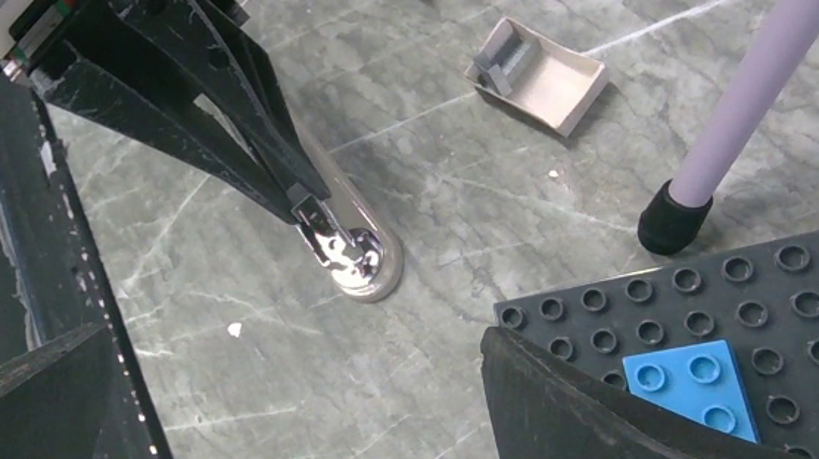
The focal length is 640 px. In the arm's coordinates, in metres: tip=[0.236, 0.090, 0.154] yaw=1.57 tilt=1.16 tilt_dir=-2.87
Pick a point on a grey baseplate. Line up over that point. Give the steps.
Grey baseplate: pixel (793, 296)
Going straight down, the gripper lands at: (491, 370)
Error right in the image ≈ 0.108 m
Error up in the image ≈ 0.021 m
Image right, in the arm's axes = (cos(yaw), sin(yaw)) = (cos(1.57), sin(1.57)) = (0.001, 1.000)
Image up, in the arm's axes = (-sin(yaw), cos(yaw)) = (-1.000, 0.001)
Move = error right · image right + error up · image up = 0.108 · (0.001, 1.000) + 0.021 · (-1.000, 0.001) = (-0.021, 0.108) m
Target = tip + move = (0.236, 0.090) + (-0.021, 0.108) = (0.215, 0.198) m
Length of the move = √((-0.021)² + 0.108²) = 0.110 m
Lined up before the move (within 0.02 m)? 0.110 ≥ 0.02, so no
